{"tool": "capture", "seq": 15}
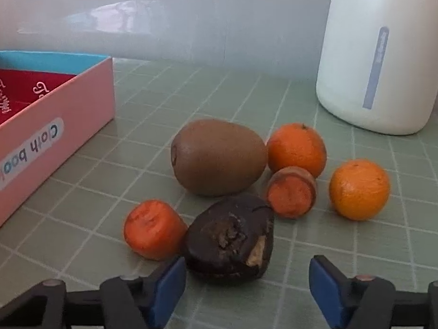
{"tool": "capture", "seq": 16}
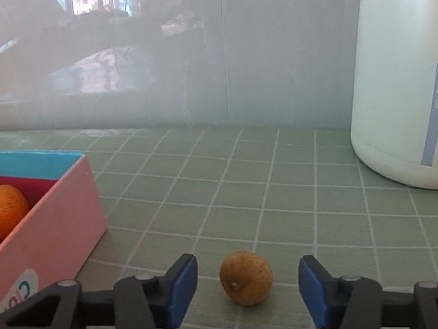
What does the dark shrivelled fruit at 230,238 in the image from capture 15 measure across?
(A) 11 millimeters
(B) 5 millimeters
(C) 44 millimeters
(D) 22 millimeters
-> (C) 44 millimeters
